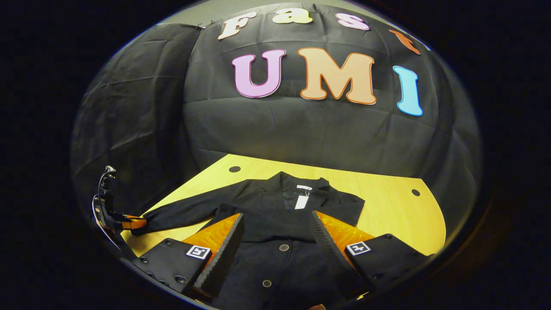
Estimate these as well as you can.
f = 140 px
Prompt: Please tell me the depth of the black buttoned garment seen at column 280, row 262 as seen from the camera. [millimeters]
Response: It's about 232 millimeters away.

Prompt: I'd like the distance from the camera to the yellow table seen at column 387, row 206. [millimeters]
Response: Somewhere near 345 millimeters.

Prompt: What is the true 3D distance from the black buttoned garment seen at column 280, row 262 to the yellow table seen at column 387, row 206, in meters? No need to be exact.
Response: roughly 0.40 meters

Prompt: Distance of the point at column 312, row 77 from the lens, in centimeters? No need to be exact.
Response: Around 50 centimeters.

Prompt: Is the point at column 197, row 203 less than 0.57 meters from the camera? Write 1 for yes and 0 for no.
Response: 1

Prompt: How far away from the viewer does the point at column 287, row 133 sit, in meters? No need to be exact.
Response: The point at column 287, row 133 sits about 0.67 meters away.

